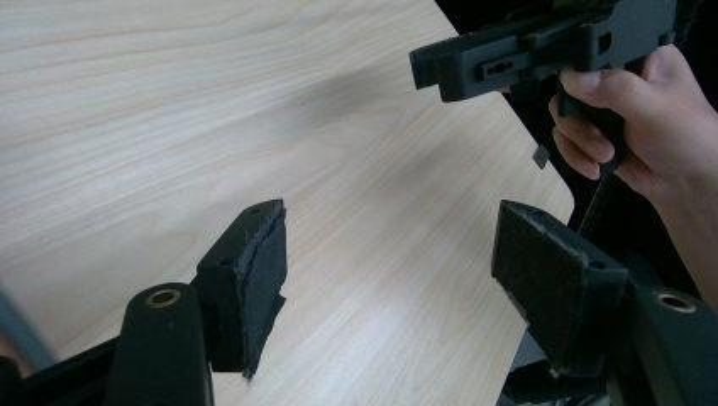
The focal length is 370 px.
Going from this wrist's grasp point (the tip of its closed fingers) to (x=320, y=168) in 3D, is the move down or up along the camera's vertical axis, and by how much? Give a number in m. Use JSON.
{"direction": "up", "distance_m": 0.032}

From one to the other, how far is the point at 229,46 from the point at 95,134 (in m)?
0.119

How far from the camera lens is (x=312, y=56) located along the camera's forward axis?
1.048 ft

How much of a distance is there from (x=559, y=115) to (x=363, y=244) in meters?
0.153

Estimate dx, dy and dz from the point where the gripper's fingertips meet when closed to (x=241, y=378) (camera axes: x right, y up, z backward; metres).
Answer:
(-0.072, -0.086, -0.079)

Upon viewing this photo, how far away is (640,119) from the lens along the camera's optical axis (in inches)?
7.93

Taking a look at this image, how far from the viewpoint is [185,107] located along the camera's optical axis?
0.768 ft

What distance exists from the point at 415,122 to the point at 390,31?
119 millimetres

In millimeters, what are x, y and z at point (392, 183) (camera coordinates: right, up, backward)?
(30, 16, -314)

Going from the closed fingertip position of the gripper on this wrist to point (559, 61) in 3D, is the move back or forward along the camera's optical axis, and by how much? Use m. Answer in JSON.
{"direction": "forward", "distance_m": 0.064}

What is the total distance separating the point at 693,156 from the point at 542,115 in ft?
1.125

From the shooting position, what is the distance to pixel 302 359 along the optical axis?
0.702ft

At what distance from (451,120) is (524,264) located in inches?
13.47

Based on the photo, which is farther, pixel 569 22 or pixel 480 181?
pixel 480 181

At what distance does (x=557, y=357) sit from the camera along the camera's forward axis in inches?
2.93

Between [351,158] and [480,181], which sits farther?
[480,181]

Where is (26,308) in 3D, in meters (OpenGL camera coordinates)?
(-0.142, -0.046, -0.156)

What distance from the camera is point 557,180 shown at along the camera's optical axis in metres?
0.504

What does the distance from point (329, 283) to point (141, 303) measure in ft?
0.617

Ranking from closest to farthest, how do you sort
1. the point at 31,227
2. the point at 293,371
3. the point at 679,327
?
1. the point at 679,327
2. the point at 31,227
3. the point at 293,371

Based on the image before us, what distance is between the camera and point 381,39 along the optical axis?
15.42 inches

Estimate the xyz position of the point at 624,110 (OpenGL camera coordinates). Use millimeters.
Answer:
(146, 50, -199)

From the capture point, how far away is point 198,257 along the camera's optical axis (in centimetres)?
20.4

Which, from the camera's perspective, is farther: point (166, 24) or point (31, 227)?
point (166, 24)

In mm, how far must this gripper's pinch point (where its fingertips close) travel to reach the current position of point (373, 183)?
191

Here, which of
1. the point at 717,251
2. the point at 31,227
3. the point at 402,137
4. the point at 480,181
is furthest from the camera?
the point at 480,181

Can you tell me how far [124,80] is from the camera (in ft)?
0.718
